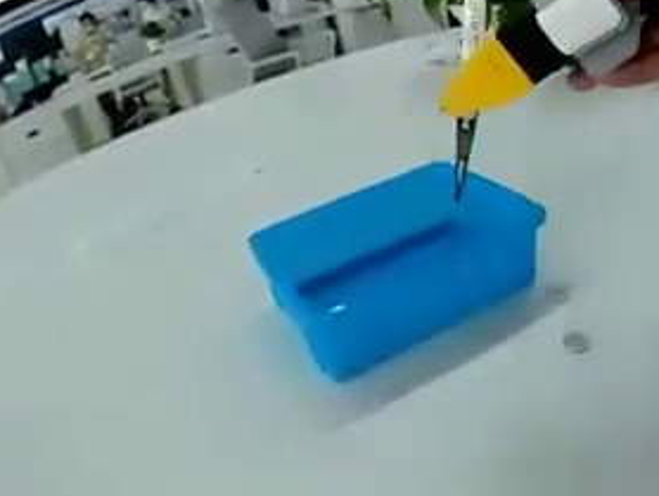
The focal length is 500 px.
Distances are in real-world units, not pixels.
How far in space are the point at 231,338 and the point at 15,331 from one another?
25.5 cm

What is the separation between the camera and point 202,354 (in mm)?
339

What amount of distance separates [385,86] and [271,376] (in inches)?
25.98

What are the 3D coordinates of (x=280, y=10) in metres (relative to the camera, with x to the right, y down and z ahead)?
(-0.312, -1.665, 3.220)

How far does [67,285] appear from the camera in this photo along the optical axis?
478 mm

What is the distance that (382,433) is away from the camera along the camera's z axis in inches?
9.88

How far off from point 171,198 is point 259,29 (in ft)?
7.377

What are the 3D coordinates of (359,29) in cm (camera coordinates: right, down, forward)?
(21.8, -145.8, 312.5)

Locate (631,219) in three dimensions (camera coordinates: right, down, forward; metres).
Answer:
(0.249, -0.026, 0.358)

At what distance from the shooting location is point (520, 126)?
56.2cm

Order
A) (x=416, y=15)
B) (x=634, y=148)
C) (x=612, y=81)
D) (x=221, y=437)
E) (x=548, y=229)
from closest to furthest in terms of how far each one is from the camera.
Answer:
(x=612, y=81) → (x=221, y=437) → (x=548, y=229) → (x=634, y=148) → (x=416, y=15)

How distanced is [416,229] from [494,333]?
0.128 metres

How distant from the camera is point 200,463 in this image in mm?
256

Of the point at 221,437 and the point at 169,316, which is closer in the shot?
the point at 221,437

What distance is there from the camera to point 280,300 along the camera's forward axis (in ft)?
1.034

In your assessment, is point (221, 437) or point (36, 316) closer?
point (221, 437)

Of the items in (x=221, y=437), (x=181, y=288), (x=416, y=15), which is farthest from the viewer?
(x=416, y=15)

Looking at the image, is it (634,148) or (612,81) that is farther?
(634,148)

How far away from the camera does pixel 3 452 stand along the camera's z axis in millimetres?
284

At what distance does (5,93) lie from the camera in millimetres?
4221

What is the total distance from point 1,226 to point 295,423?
73.2 cm

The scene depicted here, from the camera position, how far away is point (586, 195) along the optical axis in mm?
404

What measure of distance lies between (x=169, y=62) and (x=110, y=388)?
2.724 m
